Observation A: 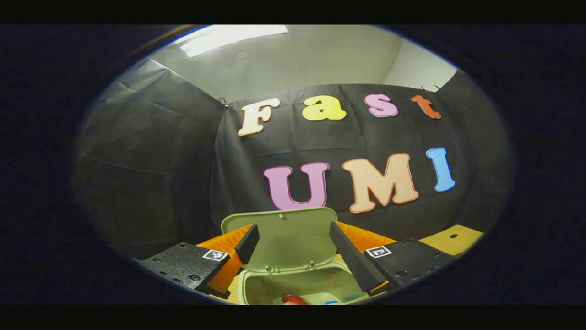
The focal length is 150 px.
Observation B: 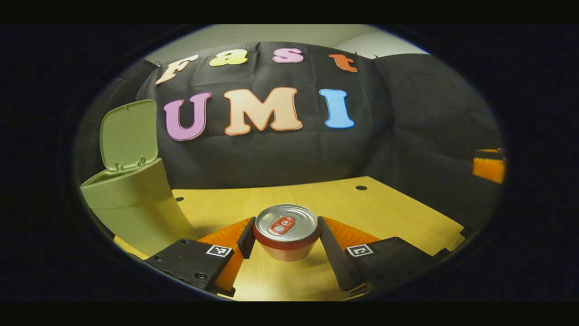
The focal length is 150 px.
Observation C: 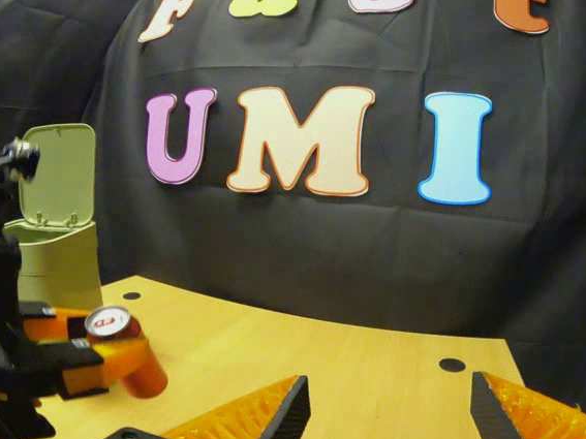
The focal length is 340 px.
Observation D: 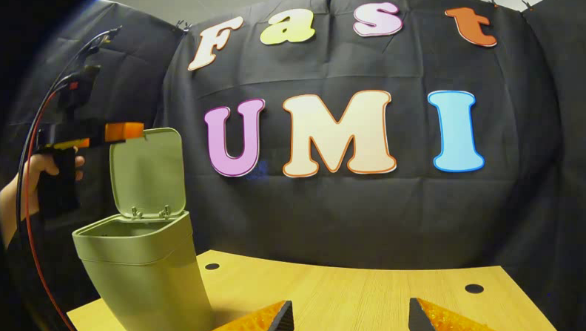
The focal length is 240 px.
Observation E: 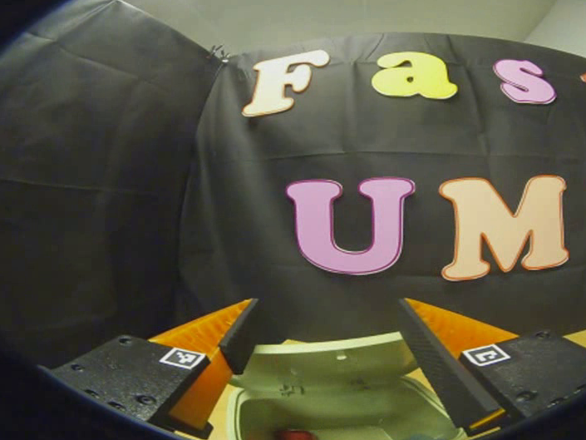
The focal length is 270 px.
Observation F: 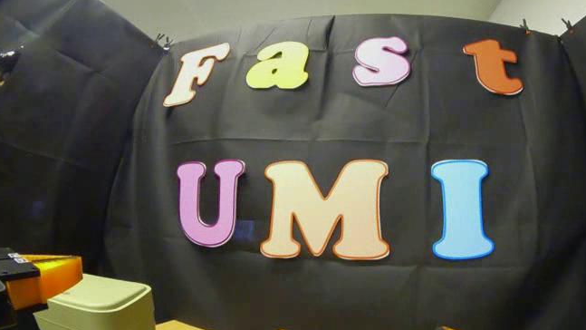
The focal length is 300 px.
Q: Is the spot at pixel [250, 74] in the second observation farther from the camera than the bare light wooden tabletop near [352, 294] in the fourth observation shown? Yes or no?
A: Yes.
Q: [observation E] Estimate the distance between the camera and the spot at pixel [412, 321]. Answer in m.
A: Approx. 0.115 metres.
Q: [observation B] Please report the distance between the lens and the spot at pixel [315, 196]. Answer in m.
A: Approx. 0.609 metres.
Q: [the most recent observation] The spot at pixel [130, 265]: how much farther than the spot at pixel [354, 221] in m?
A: Approx. 0.300 metres.
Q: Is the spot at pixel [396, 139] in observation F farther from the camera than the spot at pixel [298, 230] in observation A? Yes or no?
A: Yes.
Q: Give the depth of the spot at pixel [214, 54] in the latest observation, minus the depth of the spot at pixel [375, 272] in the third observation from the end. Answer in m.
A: 0.603 metres.
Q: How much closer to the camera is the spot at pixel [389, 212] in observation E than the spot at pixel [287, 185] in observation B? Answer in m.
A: 0.154 metres.
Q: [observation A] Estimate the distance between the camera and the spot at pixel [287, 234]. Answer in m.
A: Approx. 0.220 metres.
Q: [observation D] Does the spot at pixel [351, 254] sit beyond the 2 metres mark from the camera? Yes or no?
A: No.
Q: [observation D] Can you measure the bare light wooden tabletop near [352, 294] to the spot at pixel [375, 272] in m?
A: Approx. 0.160 metres.
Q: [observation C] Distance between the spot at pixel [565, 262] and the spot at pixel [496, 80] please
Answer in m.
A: Approx. 0.527 metres.
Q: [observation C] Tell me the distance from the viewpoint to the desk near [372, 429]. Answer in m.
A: Approx. 0.375 metres.
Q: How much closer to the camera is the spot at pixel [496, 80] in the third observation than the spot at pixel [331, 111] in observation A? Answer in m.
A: 0.144 metres.
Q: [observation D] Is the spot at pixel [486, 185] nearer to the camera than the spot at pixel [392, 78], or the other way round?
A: The spot at pixel [486, 185].
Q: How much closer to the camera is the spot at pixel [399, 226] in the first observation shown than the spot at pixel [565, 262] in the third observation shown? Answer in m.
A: 0.120 metres.
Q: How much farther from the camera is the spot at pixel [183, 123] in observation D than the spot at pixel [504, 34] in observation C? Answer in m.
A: 0.463 metres.
